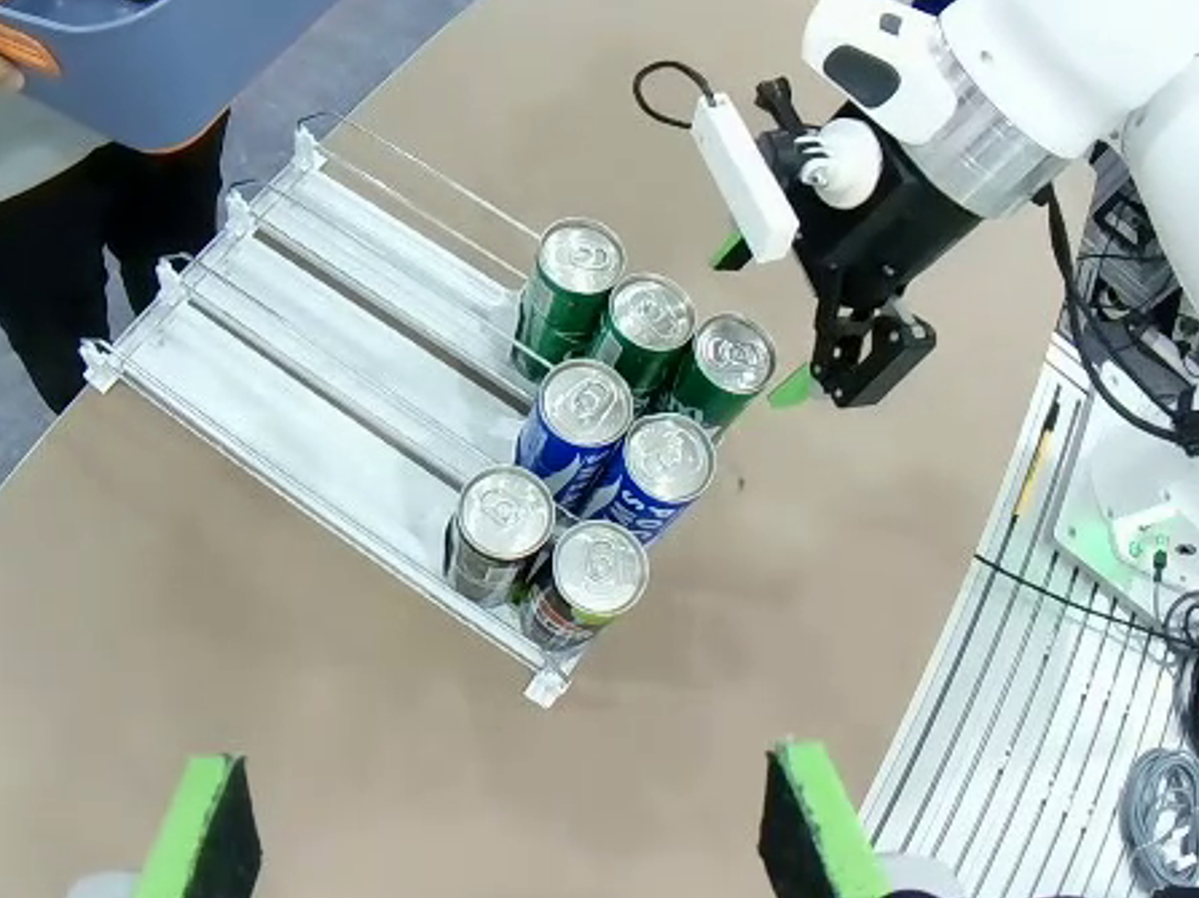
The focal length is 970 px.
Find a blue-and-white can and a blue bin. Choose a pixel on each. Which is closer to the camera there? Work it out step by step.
Blue-and-white can: pixel (580, 416), depth ≈ 50.9 cm
Blue bin: pixel (146, 71), depth ≈ 39.2 cm
Comparison: 39.2 < 50.9
Answer: blue bin
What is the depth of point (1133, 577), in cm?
82.6
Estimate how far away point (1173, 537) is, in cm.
80.5
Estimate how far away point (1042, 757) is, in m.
0.768
